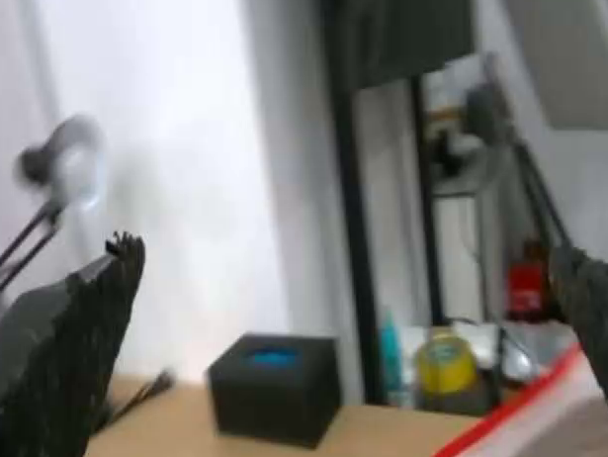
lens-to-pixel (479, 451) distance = 7.3 inches
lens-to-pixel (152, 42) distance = 35.8 inches
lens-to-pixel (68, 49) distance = 39.9 inches
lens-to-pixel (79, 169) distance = 32.6 inches
